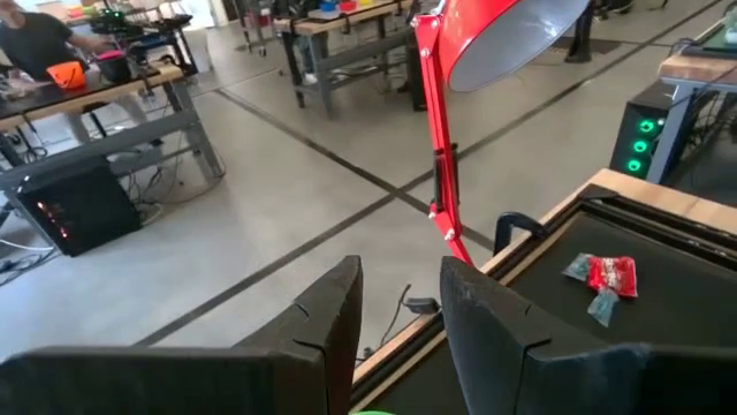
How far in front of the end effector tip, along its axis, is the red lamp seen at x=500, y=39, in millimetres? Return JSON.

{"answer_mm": 241}

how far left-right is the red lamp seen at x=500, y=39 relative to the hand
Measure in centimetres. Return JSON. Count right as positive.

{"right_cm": 9.6}

